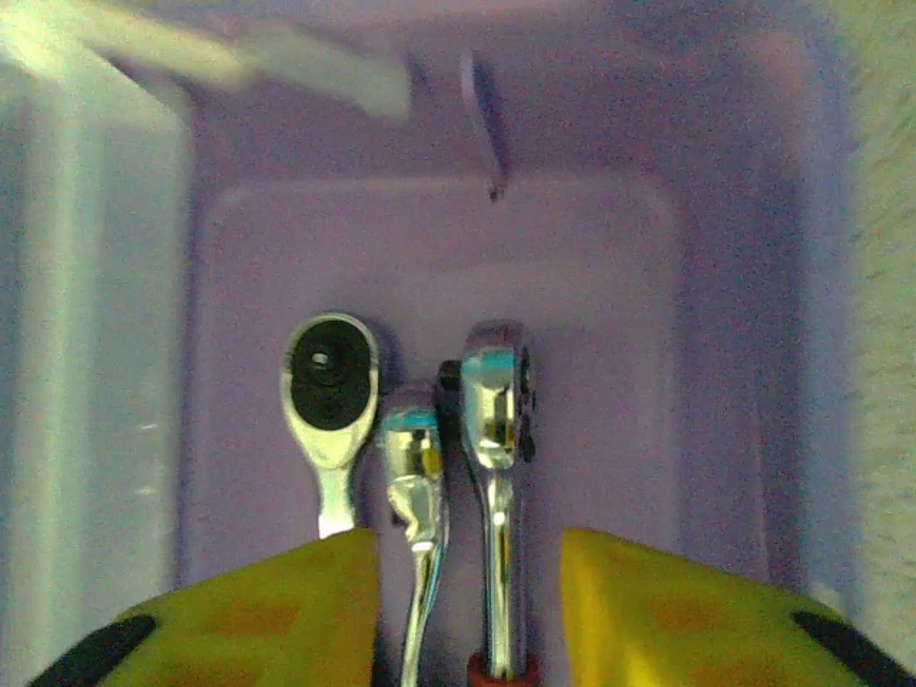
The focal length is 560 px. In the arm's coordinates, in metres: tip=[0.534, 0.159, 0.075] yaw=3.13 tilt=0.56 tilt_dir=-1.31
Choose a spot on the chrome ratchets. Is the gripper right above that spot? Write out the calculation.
Chrome ratchets: pixel (494, 430)
Going straight down, the gripper lands at: (496, 508)
Gap right in the picture ≈ 0.000 m
Gap up in the picture ≈ 0.018 m
Picture right, in the arm's axes = (cos(yaw), sin(yaw)) = (cos(3.13), sin(3.13)) = (-1.000, 0.012)
Picture up, in the arm's axes = (-sin(yaw), cos(yaw)) = (-0.012, -1.000)
Move = gap right × picture right + gap up × picture up = 0.000 × (-1.000, 0.012) + 0.018 × (-0.012, -1.000) = (0.000, -0.018) m
Goal = tip + move = (0.534, 0.159) + (0.000, -0.018) = (0.534, 0.141) m
Distance to move = √(0.000² + (-0.018)²) = 0.018 m
Lined up (within 0.02 m)? 0.018 < 0.02, so yes
